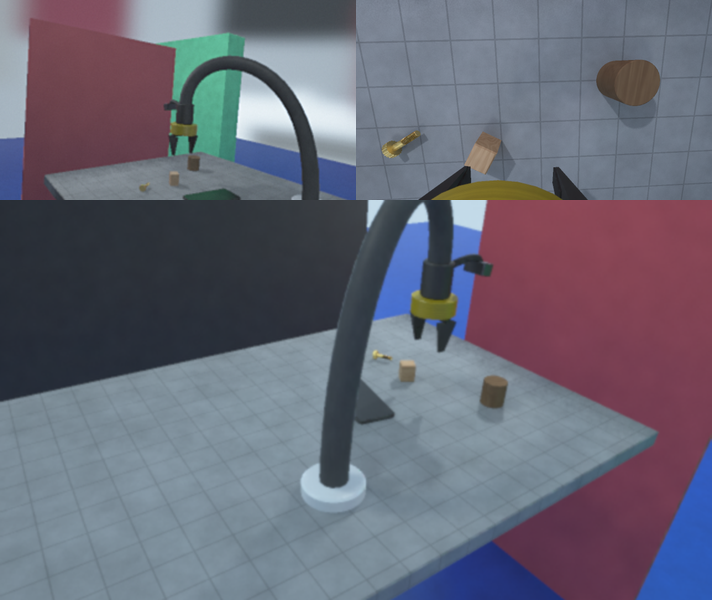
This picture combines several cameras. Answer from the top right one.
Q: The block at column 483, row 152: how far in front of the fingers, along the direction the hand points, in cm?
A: 4.9 cm
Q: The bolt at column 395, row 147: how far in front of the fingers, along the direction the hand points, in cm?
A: 7.0 cm
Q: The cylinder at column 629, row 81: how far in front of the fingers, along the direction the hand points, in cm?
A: 3.9 cm
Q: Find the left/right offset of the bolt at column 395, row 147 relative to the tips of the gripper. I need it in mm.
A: 140 mm to the left
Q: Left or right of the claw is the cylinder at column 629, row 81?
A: right
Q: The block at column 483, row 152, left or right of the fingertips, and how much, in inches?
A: 1.3 in to the left
